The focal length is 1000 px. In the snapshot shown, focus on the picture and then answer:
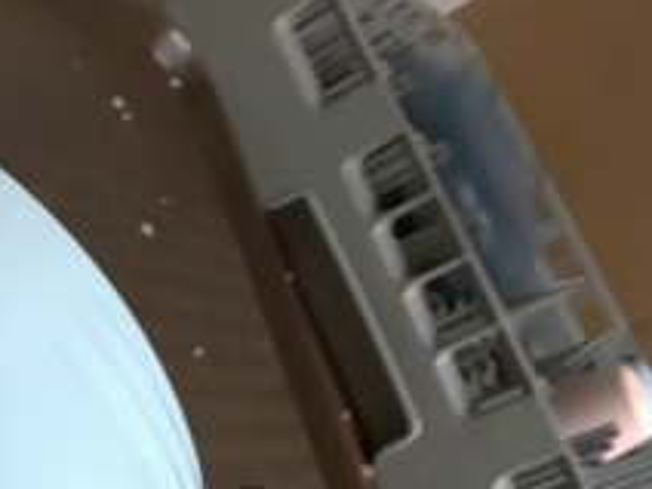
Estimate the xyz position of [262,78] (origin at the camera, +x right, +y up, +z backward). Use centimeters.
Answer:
(-3.9, 9.8, -58.7)

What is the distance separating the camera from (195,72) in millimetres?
582

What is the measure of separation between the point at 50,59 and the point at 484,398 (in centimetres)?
28.7

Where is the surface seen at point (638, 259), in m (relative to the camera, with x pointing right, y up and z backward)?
(0.325, -0.014, -1.111)

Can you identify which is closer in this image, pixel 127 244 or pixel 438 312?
pixel 127 244

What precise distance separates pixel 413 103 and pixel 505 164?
0.389ft

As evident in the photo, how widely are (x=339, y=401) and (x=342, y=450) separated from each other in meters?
0.04

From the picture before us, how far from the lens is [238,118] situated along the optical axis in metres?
0.59

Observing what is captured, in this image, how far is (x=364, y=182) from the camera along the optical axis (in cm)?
57.1

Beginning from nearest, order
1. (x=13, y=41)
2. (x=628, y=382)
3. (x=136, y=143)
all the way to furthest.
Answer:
(x=13, y=41) < (x=136, y=143) < (x=628, y=382)

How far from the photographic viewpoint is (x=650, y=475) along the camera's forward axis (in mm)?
798

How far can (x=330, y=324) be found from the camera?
0.57m

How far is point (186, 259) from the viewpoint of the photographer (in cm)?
47.3

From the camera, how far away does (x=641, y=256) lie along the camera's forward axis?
3.641 feet

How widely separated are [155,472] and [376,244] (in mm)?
484

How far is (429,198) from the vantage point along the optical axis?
560 millimetres

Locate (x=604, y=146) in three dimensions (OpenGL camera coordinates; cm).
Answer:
(29.9, 10.9, -113.4)

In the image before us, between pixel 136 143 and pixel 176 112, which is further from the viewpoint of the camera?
pixel 176 112

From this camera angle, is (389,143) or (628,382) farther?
(628,382)

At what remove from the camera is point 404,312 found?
559mm

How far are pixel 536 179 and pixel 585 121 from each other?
180mm

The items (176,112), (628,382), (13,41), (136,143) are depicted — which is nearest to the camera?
(13,41)

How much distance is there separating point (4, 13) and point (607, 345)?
72.1 cm
